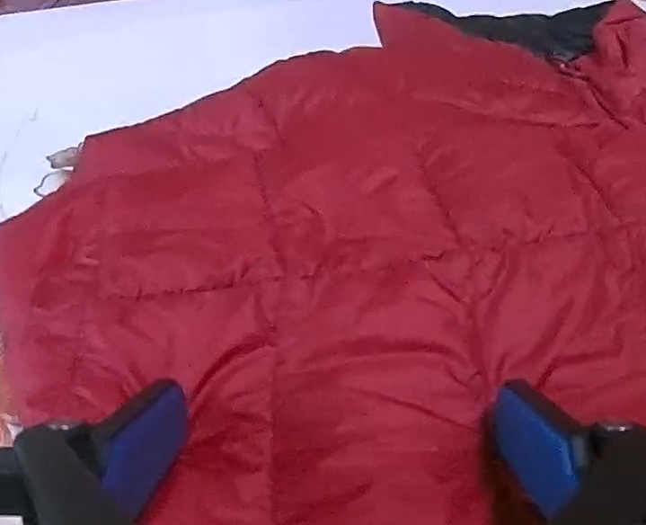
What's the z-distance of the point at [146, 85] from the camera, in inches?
13.1 inches
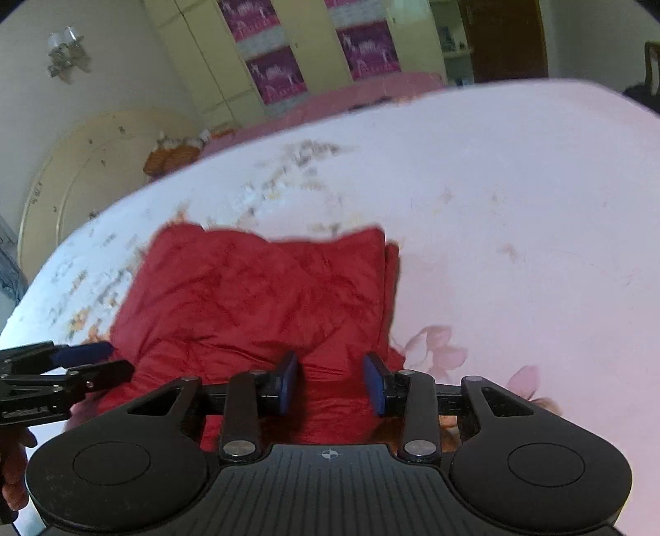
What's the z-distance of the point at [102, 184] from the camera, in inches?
51.0 inches
